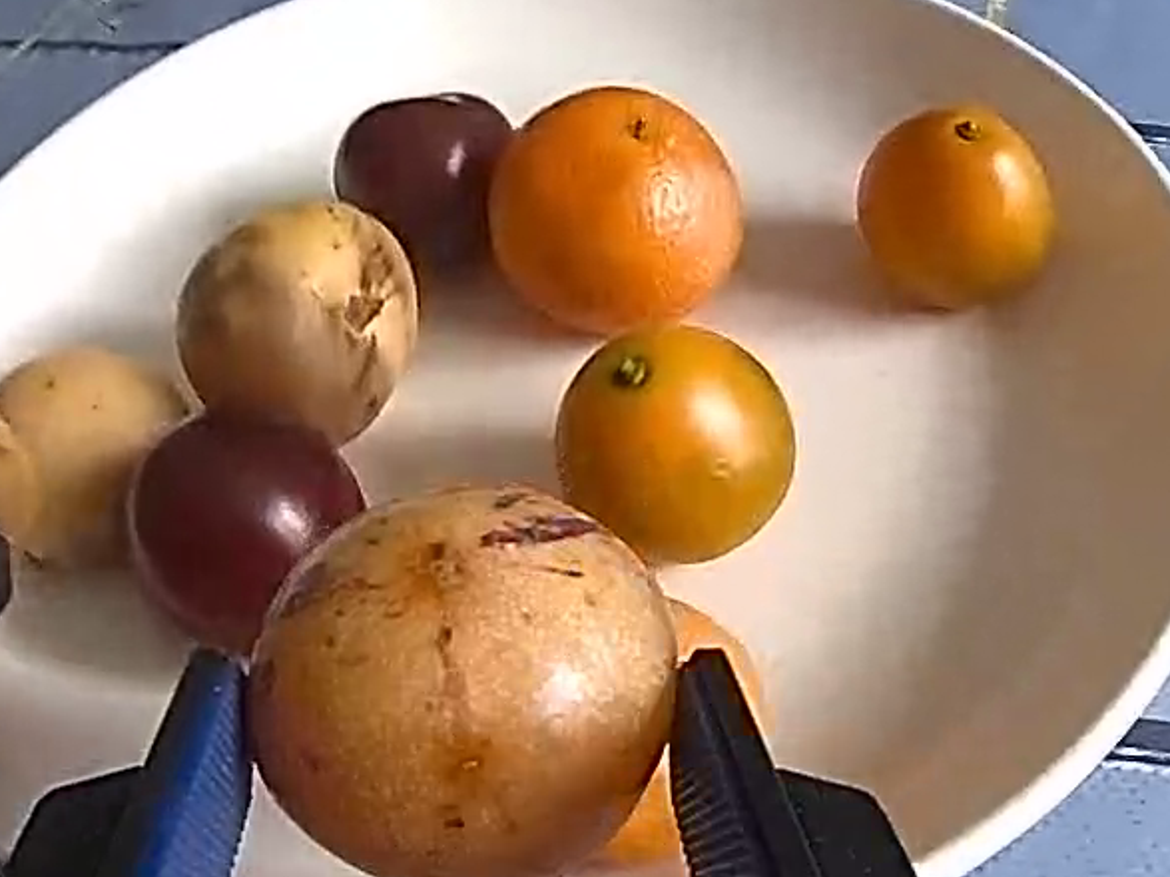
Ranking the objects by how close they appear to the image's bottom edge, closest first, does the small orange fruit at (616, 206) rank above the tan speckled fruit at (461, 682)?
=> No
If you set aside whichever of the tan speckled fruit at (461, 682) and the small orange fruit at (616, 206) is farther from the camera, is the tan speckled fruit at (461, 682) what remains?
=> Yes
